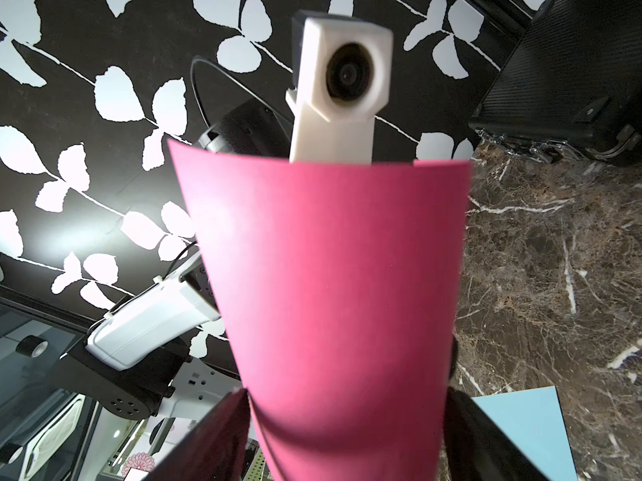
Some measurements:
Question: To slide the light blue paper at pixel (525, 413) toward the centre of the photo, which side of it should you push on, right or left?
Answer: right

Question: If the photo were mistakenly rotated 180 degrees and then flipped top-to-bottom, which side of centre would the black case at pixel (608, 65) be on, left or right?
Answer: left

